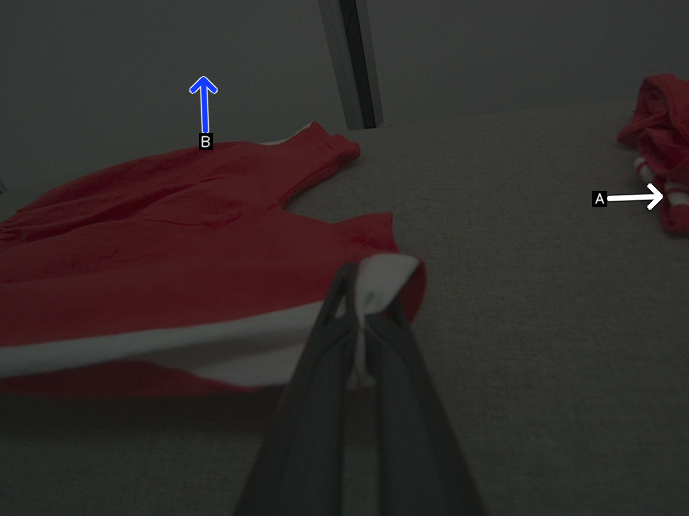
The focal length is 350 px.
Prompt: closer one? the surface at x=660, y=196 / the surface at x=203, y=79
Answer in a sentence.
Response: The surface at x=660, y=196 sits closer.

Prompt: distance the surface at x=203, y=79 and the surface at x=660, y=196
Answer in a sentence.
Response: They're about 80.3 cm apart.

